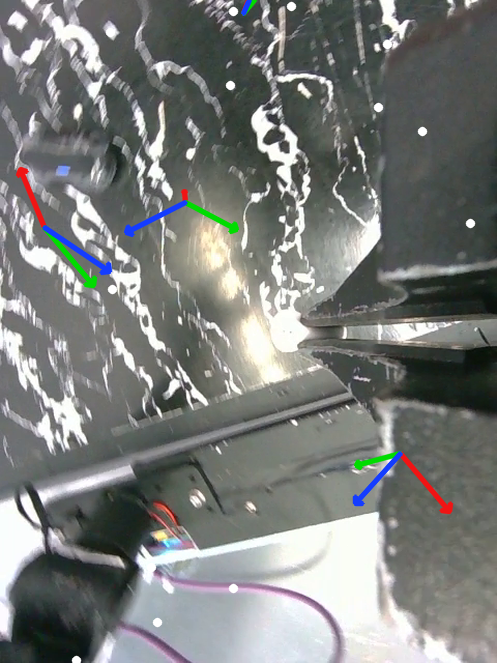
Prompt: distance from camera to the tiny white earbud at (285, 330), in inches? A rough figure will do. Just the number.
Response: 6

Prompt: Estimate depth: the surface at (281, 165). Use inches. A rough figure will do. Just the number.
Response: 12

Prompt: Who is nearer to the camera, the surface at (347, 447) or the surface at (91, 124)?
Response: surface at (91, 124)

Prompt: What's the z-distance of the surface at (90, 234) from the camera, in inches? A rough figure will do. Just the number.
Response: 13

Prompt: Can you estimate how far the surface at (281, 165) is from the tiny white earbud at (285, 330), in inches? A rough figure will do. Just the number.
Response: 8

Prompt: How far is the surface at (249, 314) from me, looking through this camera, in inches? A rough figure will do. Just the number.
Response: 13

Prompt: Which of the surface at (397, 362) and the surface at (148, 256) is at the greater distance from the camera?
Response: surface at (148, 256)

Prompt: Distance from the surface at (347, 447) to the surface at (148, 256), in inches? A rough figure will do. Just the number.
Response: 10

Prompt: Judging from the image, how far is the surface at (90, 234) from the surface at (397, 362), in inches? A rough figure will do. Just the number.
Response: 12

